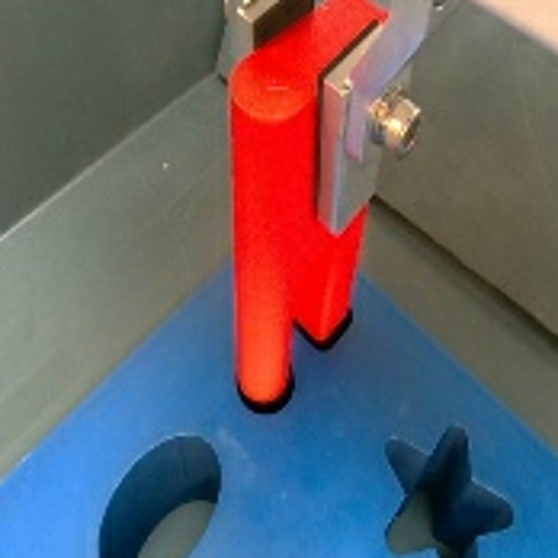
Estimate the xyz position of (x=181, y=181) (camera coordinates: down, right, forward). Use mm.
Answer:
(-46, -61, 315)

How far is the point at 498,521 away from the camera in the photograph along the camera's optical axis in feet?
0.593

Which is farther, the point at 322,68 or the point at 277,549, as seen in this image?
the point at 277,549

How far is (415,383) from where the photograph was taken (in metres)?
0.196

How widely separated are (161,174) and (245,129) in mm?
211

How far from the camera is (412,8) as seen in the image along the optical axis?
3.72 inches

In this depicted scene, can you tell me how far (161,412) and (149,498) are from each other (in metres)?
0.030

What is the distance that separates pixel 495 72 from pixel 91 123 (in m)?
0.238

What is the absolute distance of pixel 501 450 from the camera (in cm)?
18.4

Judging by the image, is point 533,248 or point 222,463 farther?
point 533,248

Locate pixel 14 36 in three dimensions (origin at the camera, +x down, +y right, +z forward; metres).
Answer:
(-0.096, -0.139, 0.261)

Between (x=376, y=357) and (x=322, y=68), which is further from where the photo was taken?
(x=376, y=357)

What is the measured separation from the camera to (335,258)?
0.167 meters

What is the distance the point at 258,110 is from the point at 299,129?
0.011 meters

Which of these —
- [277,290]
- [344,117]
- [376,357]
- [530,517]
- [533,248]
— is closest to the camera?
[344,117]

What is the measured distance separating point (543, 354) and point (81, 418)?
0.743 feet

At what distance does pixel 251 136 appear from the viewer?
0.118 meters

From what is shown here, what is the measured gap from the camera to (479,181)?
0.901 ft

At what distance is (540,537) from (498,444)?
2.7 cm

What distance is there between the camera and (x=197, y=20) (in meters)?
0.343

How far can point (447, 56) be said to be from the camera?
27.9 cm

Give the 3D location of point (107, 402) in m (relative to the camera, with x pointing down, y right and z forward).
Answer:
(0.035, -0.064, 0.188)

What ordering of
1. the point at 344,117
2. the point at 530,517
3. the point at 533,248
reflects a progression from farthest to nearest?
1. the point at 533,248
2. the point at 530,517
3. the point at 344,117
